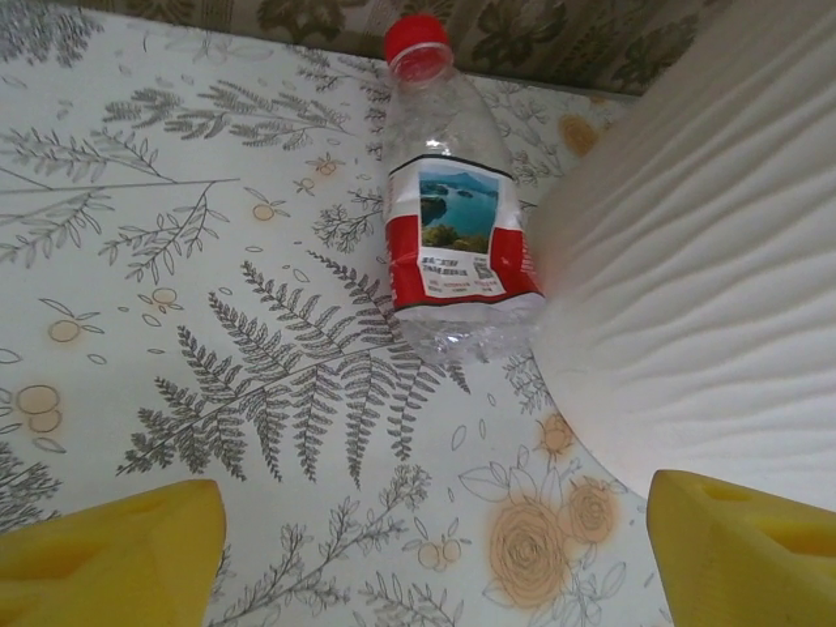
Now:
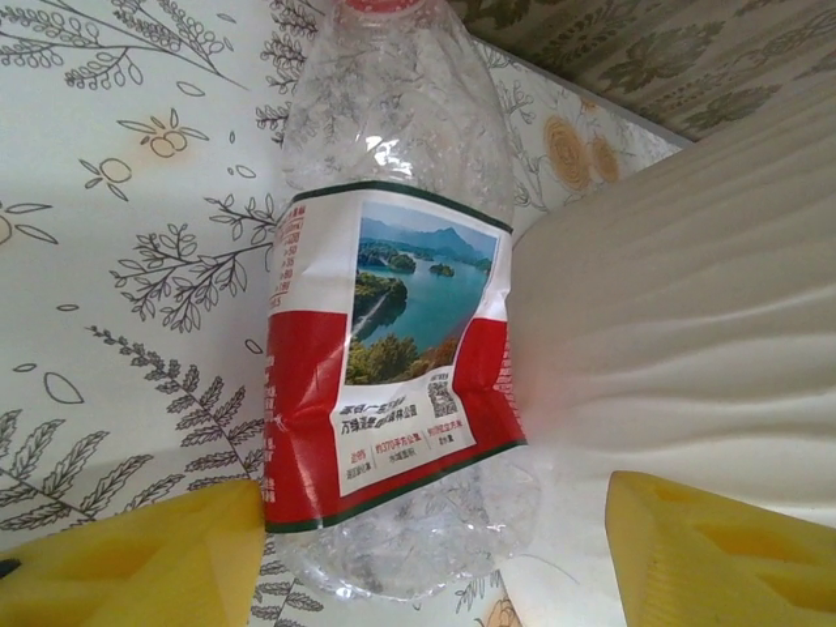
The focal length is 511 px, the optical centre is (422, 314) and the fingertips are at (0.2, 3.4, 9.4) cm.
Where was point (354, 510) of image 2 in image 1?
[434, 304]
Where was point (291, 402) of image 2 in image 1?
[397, 254]
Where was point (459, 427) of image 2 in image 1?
[495, 285]
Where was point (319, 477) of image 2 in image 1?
[414, 285]
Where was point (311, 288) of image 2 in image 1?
[401, 206]
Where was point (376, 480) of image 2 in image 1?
[445, 297]
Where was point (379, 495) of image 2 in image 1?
[447, 303]
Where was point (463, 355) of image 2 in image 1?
[494, 250]
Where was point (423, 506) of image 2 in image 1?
[475, 317]
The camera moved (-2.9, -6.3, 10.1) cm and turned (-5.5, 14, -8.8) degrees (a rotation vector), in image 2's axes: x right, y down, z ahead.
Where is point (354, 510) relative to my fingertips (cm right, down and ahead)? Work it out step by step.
Match in image 1: (434, 304)
Lens distortion: small
Corrected for the turn = (434, 304) rotated by (5.5, -14, 8.8) degrees = (313, 246)
Parallax in y = 246 - 510 = -264 px
Pixels from centre = 246 - 314 = -68 px
Depth = (focal length * move down - pixels from centre * move ahead) / parallax = (511 * (-6.3) - (-68) * 10.1) / (-264) = (-3219.3 - (-686.8)) / (-264) = -2532.5 / (-264) = 9.6 cm
Right of the camera = (x - centre x) * depth / focal length = (354 - 422) * 9.6 / 511 = -1.3 cm
Down from the camera = (y - centre y) * depth / focal length = (510 - 314) * 9.6 / 511 = 3.7 cm
Offset = (right, down, depth) - fingertips = (-1.3, 3.7, 9.6) - (0.2, 3.4, 9.4) = (-1.5, 0.3, 0.2) cm
Between the fingers? yes
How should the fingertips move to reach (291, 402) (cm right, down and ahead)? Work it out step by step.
Match in image 1: (397, 254)
Lens distortion: small
Corrected for the turn = (397, 254) rotated by (5.5, -14, 8.8) degrees = (281, 187)
Parallax in y = 187 - 402 = -215 px
Pixels from centre = 187 - 314 = -127 px
Depth = (focal length * move down - pixels from centre * move ahead) / parallax = (511 * (-6.3) - (-127) * 10.1) / (-215) = (-3219.3 - (-1282.7)) / (-215) = -1936.6 / (-215) = 9.0 cm
Right of the camera = (x - centre x) * depth / focal length = (291 - 422) * 9.0 / 511 = -2.3 cm
Down from the camera = (y - centre y) * depth / focal length = (402 - 314) * 9.0 / 511 = 1.5 cm
Offset = (right, down, depth) - fingertips = (-2.3, 1.5, 9.0) - (0.2, 3.4, 9.4) = (-2.5, -1.9, -0.4) cm
Between the fingers? no
